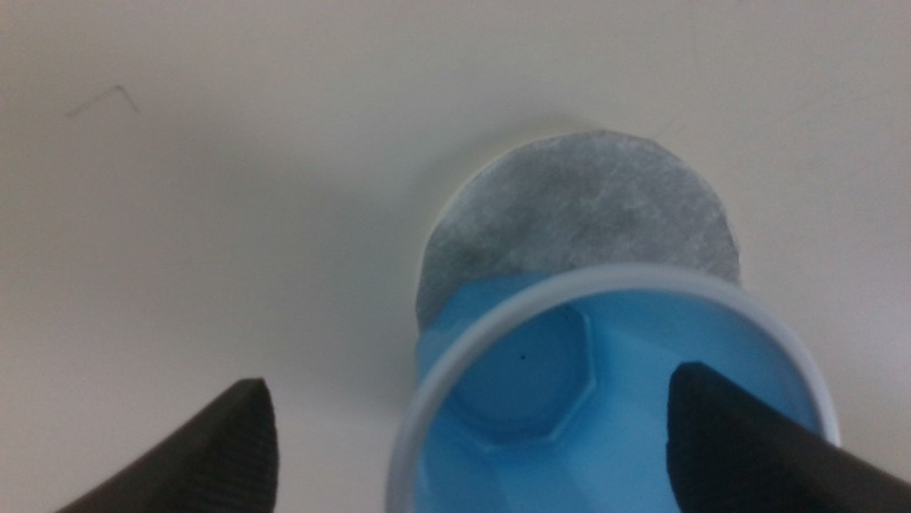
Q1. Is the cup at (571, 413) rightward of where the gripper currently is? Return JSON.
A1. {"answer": true}

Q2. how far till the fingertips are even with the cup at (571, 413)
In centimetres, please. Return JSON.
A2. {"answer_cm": 6.1}

